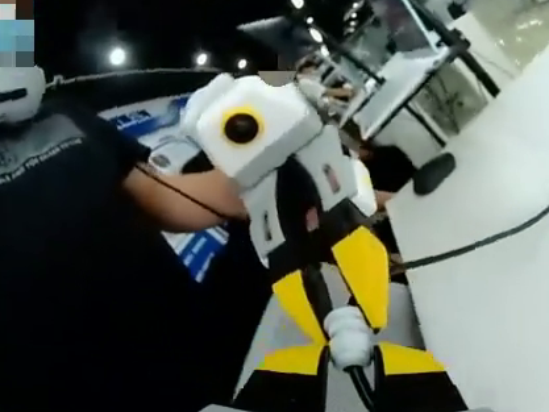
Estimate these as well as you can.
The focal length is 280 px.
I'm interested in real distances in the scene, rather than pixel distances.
<question>how far between point (316, 187) and point (532, 356)
Roughly is fine. Tell me briefly.</question>
<answer>Around 23 centimeters.</answer>
<question>Compare the depth of point (360, 317) and point (420, 77). Which is farther? Tell me briefly.</question>
<answer>My answer is point (420, 77).</answer>
<question>what depth is point (479, 70) at
Roughly is fine. Tell me briefly.</question>
<answer>Roughly 49 centimeters from the viewpoint.</answer>
